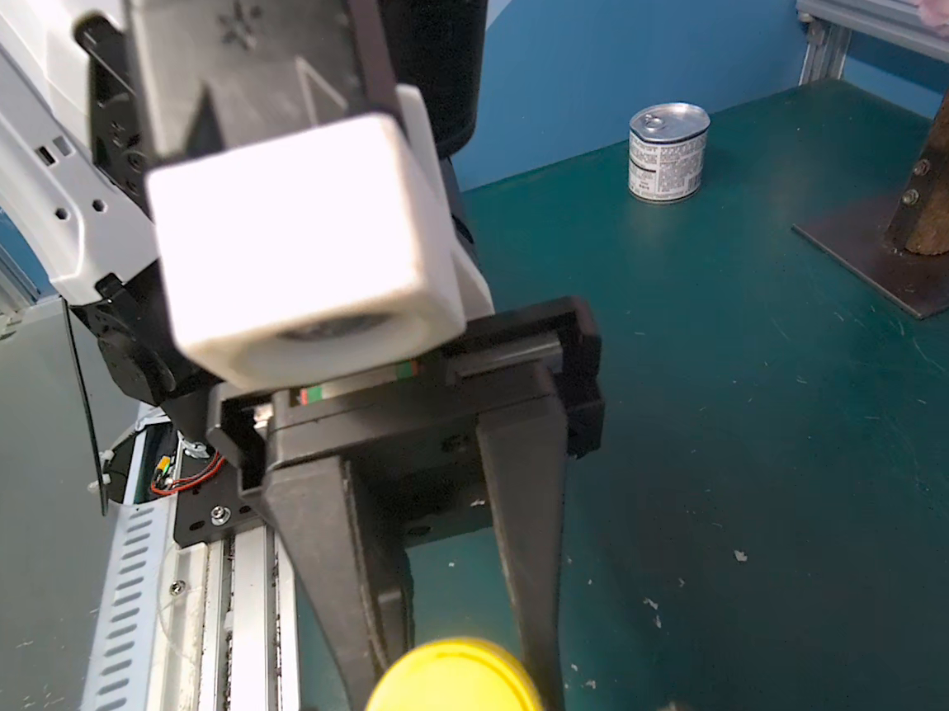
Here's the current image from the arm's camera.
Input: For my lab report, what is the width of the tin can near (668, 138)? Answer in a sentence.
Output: The breadth of the tin can near (668, 138) is about 0.071 meters.
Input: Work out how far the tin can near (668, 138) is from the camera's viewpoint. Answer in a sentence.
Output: The distance from the camera to the tin can near (668, 138) comes out to 0.539 meters.
